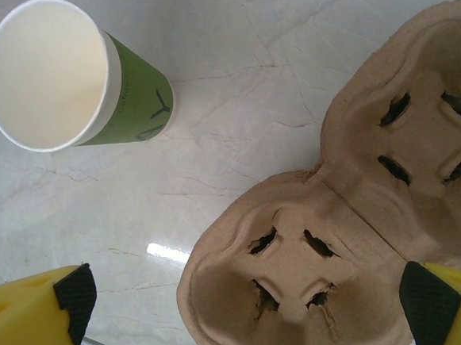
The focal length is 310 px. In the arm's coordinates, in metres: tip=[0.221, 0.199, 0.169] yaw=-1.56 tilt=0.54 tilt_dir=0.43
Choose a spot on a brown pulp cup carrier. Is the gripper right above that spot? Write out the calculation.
Brown pulp cup carrier: pixel (309, 265)
Spot straight below the gripper: (284, 227)
Error right in the picture ≈ 0.014 m
Error up in the picture ≈ -0.024 m
Picture right, in the arm's axes = (cos(yaw), sin(yaw)) = (cos(-1.56), sin(-1.56)) = (0.011, -1.000)
Picture up, in the arm's axes = (-sin(yaw), cos(yaw)) = (1.000, 0.011)
Move = error right × picture right + error up × picture up = 0.014 × (0.011, -1.000) + (-0.024) × (1.000, 0.011) = (-0.024, -0.014) m
New position = tip + move = (0.221, 0.199) + (-0.024, -0.014) = (0.197, 0.185) m
Distance to move = √((-0.024)² + (-0.014)²) = 0.028 m
Lined up (within 0.02 m)? 0.028 ≥ 0.02, so no
